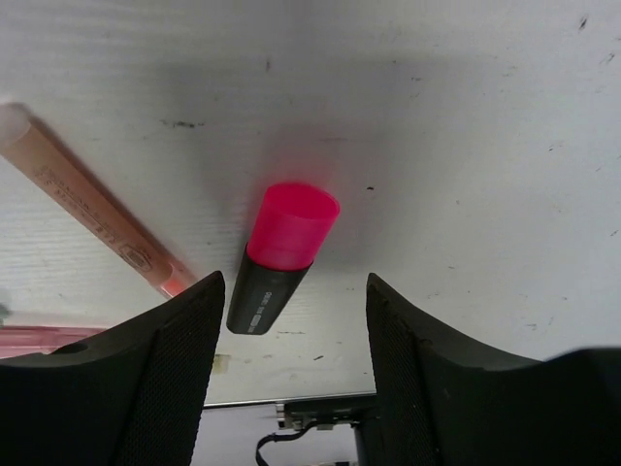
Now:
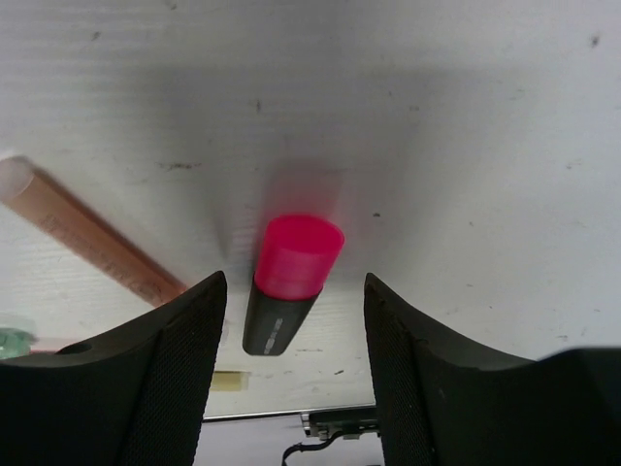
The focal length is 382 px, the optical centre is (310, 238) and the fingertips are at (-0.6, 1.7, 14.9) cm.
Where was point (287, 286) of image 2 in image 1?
[280, 255]
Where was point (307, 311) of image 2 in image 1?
[296, 284]
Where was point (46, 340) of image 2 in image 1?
[21, 314]
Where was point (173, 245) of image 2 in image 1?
[167, 209]
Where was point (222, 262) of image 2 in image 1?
[216, 232]
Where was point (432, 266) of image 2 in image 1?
[418, 245]
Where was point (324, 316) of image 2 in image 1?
[309, 296]
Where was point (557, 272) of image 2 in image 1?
[532, 257]
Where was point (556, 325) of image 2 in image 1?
[527, 313]
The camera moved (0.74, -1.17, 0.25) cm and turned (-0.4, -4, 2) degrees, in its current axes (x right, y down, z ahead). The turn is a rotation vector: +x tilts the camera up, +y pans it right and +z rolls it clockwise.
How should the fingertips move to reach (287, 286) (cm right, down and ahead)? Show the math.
In image 1: (280, 255)
Lens distortion: small
Without the rotation = (280, 255) rotated by (0.4, 4, -2) degrees = (307, 253)
Parallax in y = 253 − 286 = -33 px
Pixels from centre = 253 − 238 = 15 px
Depth = (focal length × move down − pixels from centre × move ahead) / parallax = (382 × (-1.17) − 15 × 0.25) / (-33) = (-446.94 − 3.75) / (-33) = -450.69 / (-33) = 13.7 cm
Right of the camera = (x − centre x) × depth / focal length = (287 − 310) × 13.7 / 382 = -0.8 cm
Down from the camera = (y − centre y) × depth / focal length = (286 − 238) × 13.7 / 382 = 1.7 cm
From the fingertips = (right, down, depth) − fingertips = (-0.8, 1.7, 13.7) − (-0.6, 1.7, 14.9) = (-0.2, 0.0, -1.2) cm
Between the fingers? yes
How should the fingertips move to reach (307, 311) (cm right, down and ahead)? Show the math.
In image 1: (296, 284)
Lens distortion: small
Without the rotation = (296, 284) rotated by (0.4, 4, -2) degrees = (324, 281)
Parallax in y = 281 − 311 = -30 px
Pixels from centre = 281 − 238 = 43 px
Depth = (focal length × move down − pixels from centre × move ahead) / parallax = (382 × (-1.17) − 43 × 0.25) / (-30) = (-446.94 − 10.75) / (-30) = -457.69 / (-30) = 15.3 cm
Right of the camera = (x − centre x) × depth / focal length = (307 − 310) × 15.3 / 382 = -0.1 cm
Down from the camera = (y − centre y) × depth / focal length = (311 − 238) × 15.3 / 382 = 2.9 cm
From the fingertips = (right, down, depth) − fingertips = (-0.1, 2.9, 15.3) − (-0.6, 1.7, 14.9) = (0.5, 1.2, 0.4) cm
Between the fingers? maybe
